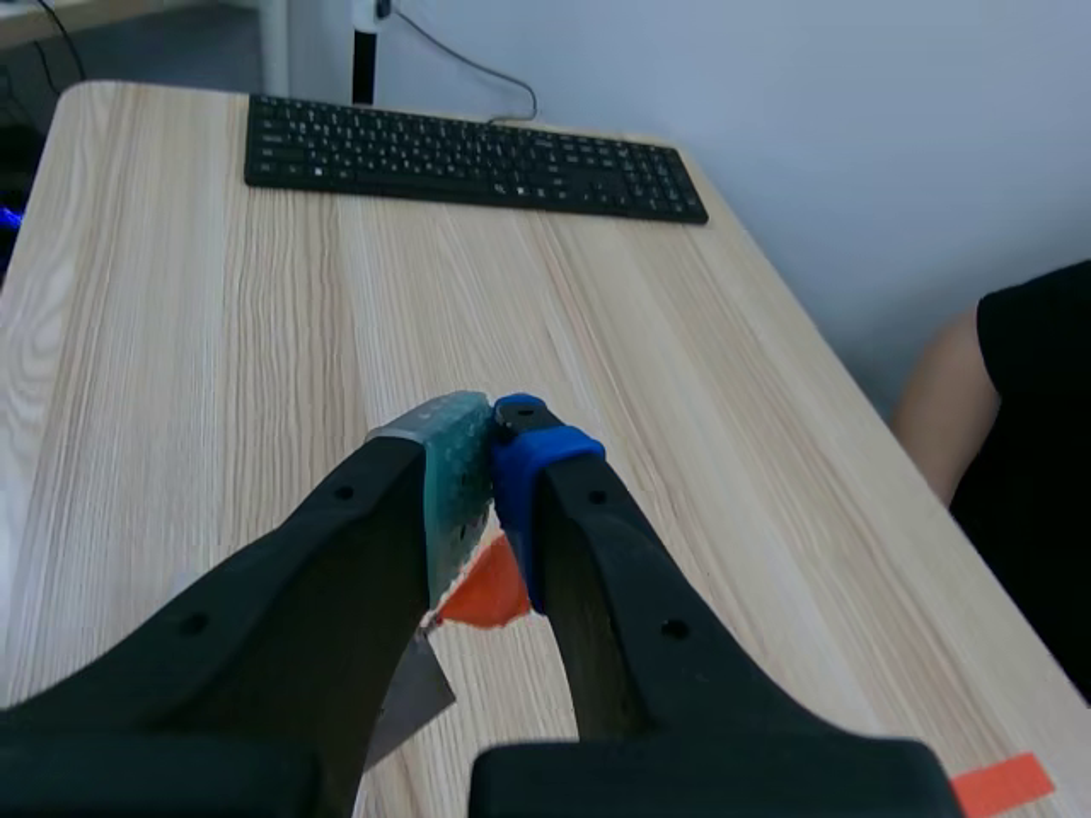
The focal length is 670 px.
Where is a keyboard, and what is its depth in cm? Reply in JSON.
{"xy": [304, 145], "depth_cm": 54.4}
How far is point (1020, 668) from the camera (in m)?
0.41
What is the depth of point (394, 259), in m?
0.50
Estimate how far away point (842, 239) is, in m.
0.73
